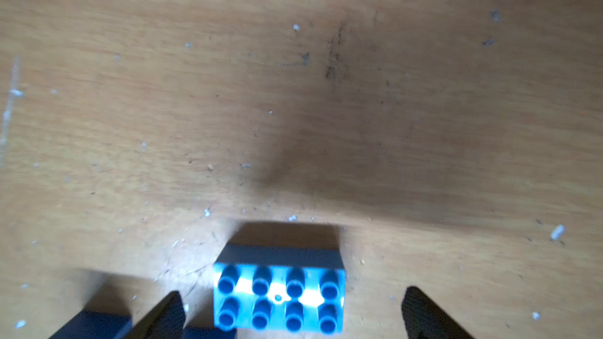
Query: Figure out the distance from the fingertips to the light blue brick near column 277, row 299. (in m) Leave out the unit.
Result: 0.024
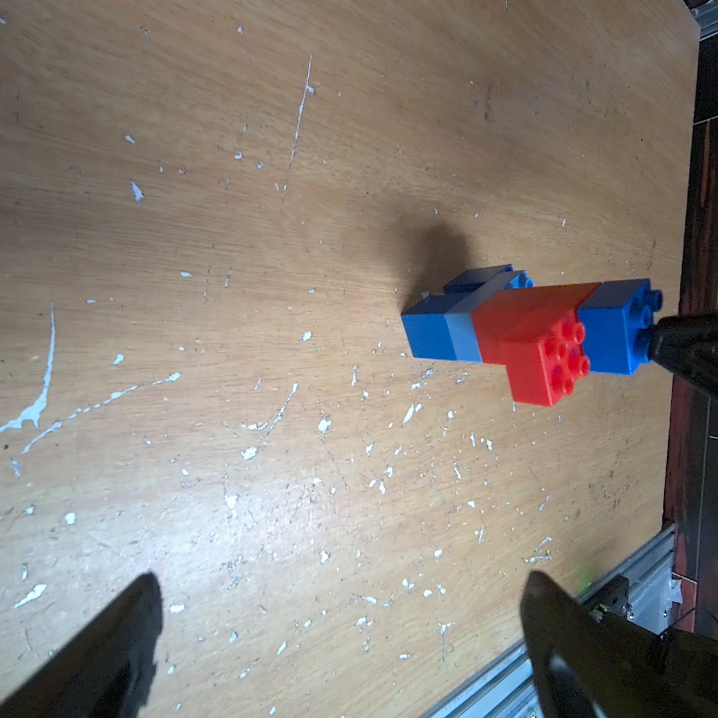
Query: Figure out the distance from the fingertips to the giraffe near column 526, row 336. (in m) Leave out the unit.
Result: 0.145
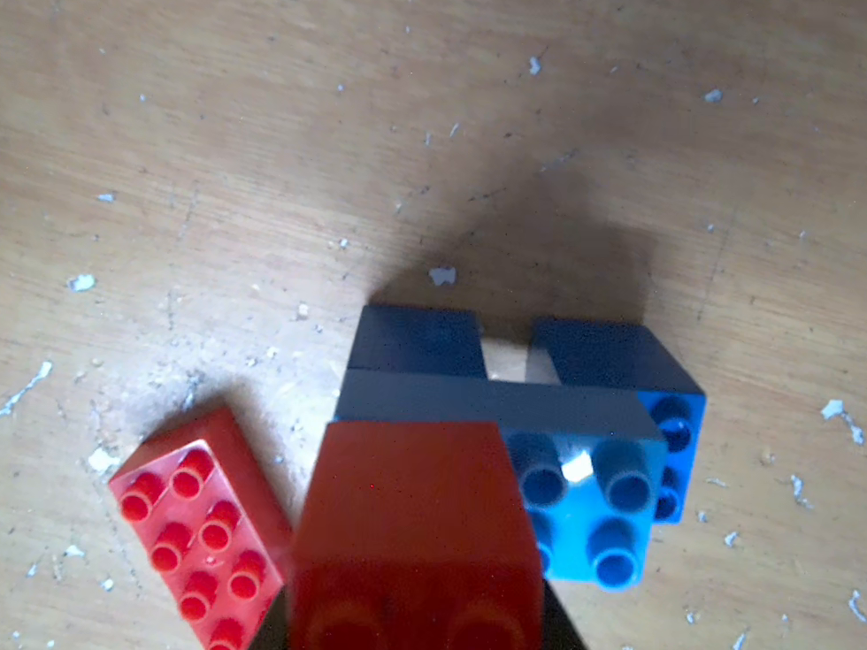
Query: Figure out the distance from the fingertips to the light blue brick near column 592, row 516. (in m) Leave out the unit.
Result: 0.041
